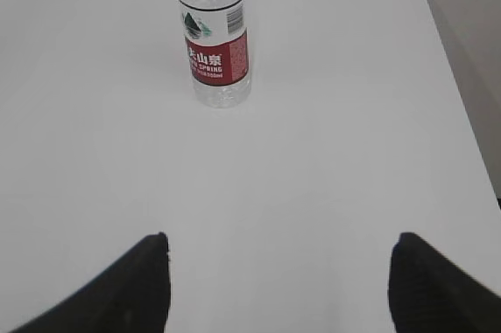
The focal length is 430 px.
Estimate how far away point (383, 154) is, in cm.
44.5
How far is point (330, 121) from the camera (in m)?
0.47
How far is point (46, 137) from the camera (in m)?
0.44
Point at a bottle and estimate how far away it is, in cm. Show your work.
Position in the image: (213, 38)
Opposite edges: (184, 37), (247, 32)
Apparent size = sqrt((247 - 184)^2 + (37 - 32)^2) = 63 px
True size: about 6.2 cm
Distance = focal length * true size / apparent size = 430 * 6.2 / 63 = 42.3 cm
